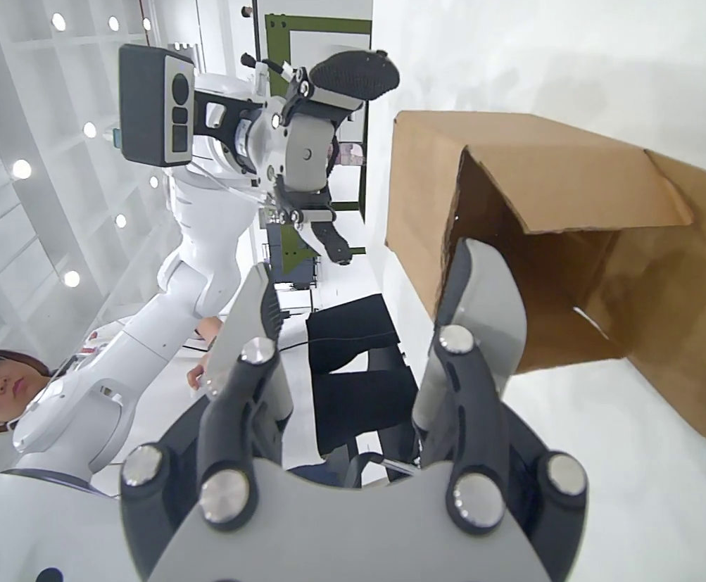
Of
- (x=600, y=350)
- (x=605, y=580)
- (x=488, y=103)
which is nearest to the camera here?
(x=600, y=350)

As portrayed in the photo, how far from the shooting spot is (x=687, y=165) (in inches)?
3.93

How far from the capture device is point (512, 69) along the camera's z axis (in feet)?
0.588

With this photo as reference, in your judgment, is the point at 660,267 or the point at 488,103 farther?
the point at 488,103

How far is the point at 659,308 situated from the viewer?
12.0cm

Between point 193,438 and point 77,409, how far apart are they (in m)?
0.536

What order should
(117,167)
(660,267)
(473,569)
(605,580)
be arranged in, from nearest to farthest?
(473,569) → (660,267) → (605,580) → (117,167)

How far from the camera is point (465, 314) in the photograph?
8.7cm

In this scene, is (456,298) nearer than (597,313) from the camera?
Yes

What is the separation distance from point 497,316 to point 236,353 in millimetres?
70

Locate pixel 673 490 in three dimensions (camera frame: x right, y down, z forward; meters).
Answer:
(0.128, 0.081, 0.122)

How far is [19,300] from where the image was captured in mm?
3971

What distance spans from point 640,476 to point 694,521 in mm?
26

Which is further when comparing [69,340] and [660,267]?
[69,340]

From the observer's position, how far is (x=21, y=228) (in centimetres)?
393.4

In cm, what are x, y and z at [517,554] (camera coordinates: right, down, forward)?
(2.6, 4.1, 5.2)

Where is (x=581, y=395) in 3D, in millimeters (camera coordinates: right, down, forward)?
(119, 55, 169)

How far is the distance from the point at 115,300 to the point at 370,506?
6628mm

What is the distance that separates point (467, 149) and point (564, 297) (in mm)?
107

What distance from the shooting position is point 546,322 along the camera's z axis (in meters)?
0.153

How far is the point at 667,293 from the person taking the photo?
0.116 metres

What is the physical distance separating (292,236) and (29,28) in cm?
534.8

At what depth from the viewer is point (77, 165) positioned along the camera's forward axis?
14.728ft
